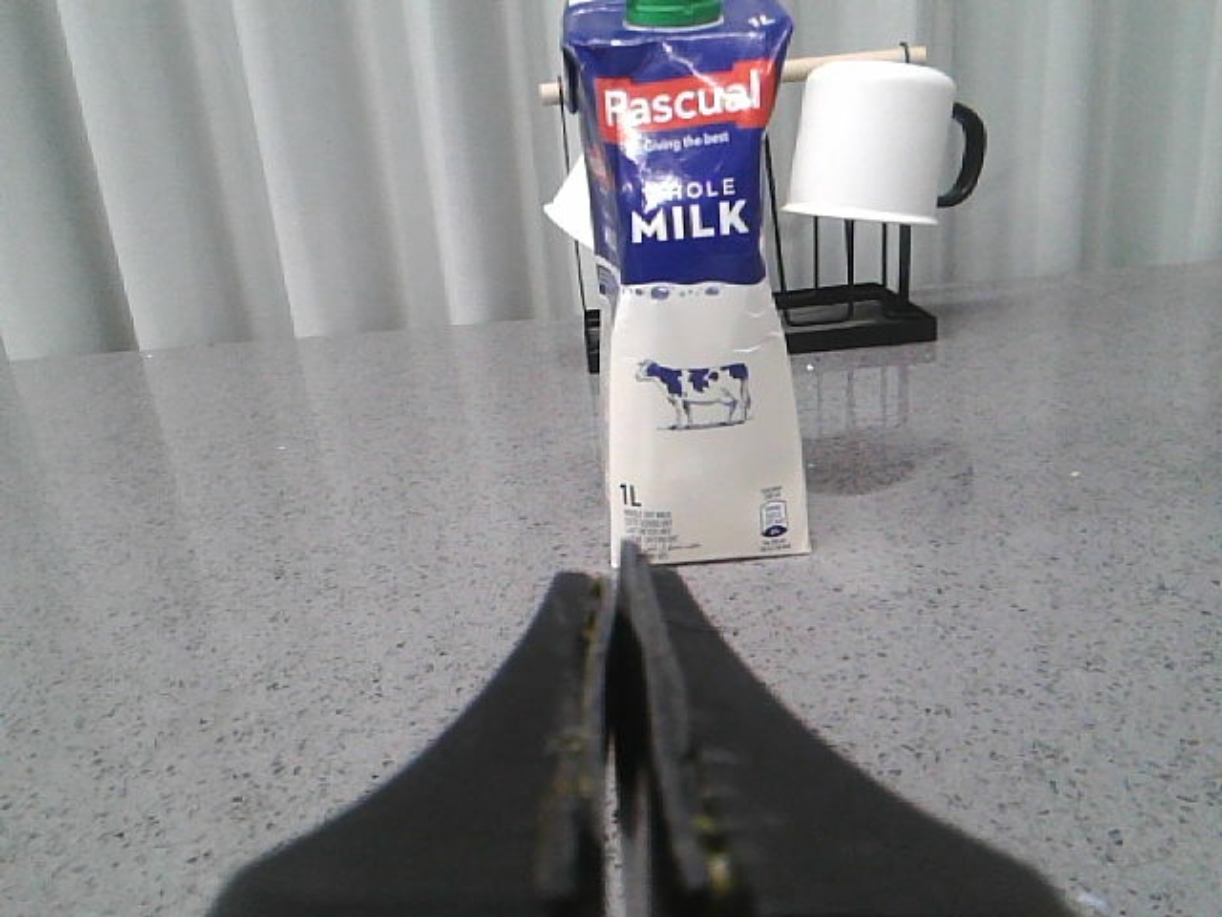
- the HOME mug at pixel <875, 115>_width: 9 centimetres.
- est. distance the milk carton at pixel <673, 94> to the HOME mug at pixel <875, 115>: 29 centimetres.
